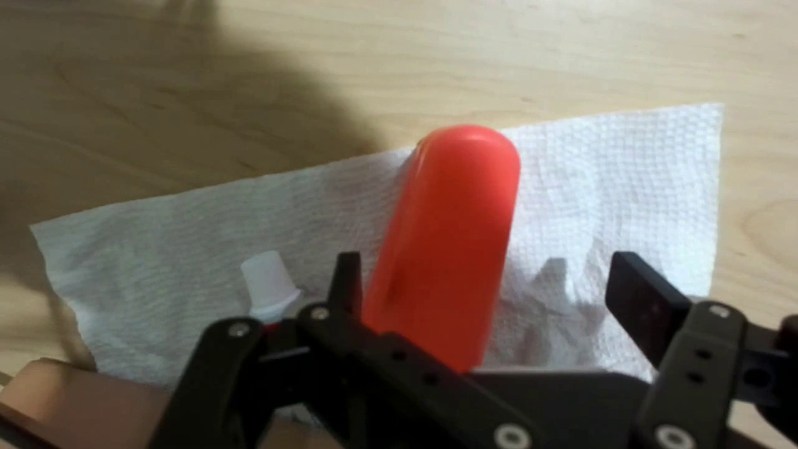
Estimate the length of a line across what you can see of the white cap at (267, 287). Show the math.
Actual size ≈ 1.9 cm
Edges: (249, 297), (290, 276)
Size in pixels = √((290 − 249)² + (297 − 276)²) = 46 px
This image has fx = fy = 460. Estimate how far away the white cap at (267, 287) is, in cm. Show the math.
Distance = focal length × actual size ÷ size in pixels = 460 × 1.9 ÷ 46 = 19.0 cm
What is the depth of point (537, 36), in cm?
18.0
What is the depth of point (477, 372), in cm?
10.0
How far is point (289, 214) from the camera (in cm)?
19.7
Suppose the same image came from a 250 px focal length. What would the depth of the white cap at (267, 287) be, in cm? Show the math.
Distance = focal length × actual size ÷ size in pixels = 250 × 1.9 ÷ 46 = 10.3 cm
